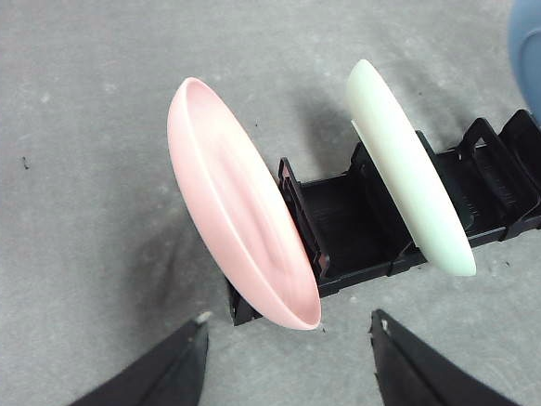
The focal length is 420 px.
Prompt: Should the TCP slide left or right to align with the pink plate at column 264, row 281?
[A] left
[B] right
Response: A

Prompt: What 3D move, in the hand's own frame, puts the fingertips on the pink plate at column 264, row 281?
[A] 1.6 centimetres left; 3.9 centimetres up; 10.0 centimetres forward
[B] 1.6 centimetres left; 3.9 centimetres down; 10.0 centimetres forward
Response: B

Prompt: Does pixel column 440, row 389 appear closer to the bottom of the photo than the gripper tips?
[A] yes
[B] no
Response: A

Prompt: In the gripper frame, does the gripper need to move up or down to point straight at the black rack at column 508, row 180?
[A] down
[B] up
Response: A

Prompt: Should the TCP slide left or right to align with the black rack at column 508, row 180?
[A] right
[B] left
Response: A

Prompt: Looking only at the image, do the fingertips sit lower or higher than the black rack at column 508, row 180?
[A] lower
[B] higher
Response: A

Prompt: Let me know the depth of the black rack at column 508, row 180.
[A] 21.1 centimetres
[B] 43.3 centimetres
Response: B

